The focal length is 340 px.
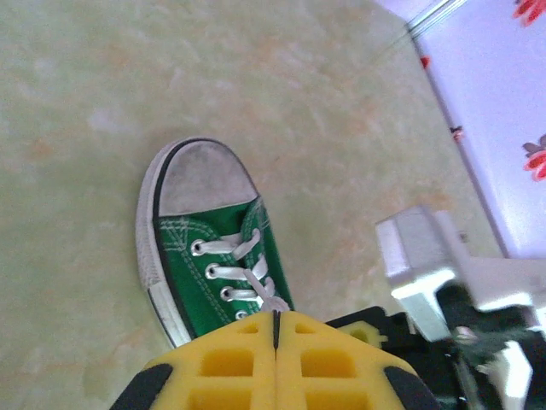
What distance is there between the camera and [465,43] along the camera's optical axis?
666mm

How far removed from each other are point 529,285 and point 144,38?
29.3cm

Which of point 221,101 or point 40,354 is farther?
point 221,101

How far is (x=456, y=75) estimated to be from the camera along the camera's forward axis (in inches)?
26.89

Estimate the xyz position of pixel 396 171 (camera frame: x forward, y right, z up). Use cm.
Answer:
(45.4, 16.7, 4.5)

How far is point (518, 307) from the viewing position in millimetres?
106

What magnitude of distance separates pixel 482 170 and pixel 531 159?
81 mm

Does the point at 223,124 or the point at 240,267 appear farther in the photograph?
the point at 223,124

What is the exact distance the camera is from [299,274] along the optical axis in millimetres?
284

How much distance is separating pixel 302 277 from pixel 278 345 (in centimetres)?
21.8

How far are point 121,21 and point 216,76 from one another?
84 mm

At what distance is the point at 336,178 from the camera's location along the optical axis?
1.193 feet

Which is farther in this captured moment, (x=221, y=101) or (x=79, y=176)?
(x=221, y=101)

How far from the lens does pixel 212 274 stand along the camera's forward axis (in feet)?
0.666

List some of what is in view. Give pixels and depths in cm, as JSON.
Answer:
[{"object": "white block", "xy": [423, 256], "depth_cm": 11.9}]

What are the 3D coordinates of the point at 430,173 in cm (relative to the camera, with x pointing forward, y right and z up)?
(52.0, 24.5, 4.8)

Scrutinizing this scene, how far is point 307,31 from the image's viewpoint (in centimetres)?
43.4

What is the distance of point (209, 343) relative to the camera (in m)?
0.072
